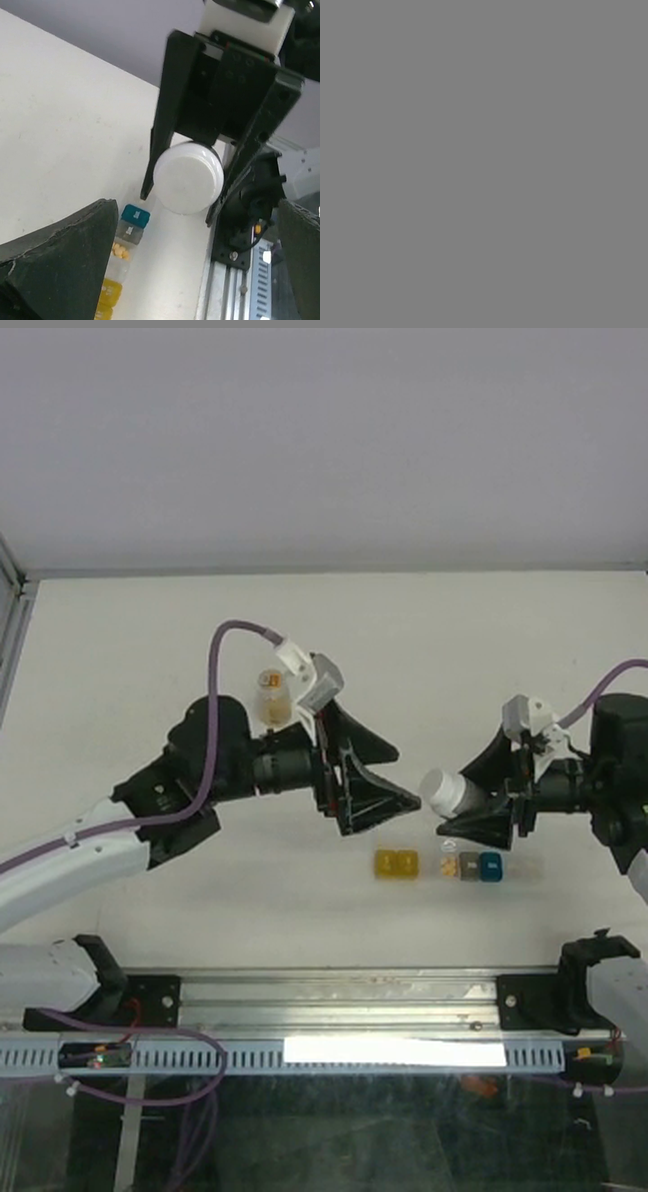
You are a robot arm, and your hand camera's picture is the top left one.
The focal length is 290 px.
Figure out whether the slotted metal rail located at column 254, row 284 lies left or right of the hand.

right

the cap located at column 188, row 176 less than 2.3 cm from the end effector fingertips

no

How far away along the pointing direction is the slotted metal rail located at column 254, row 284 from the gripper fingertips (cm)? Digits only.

7.7

